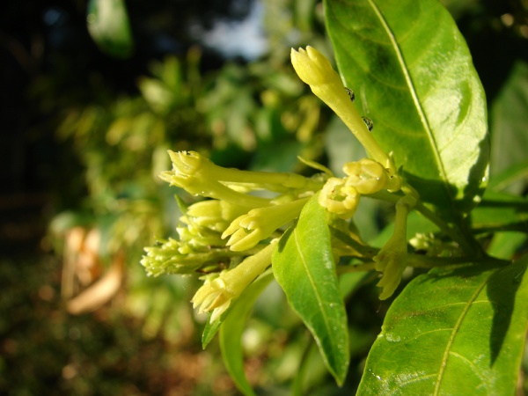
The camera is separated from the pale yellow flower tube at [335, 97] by 0.13 metres.
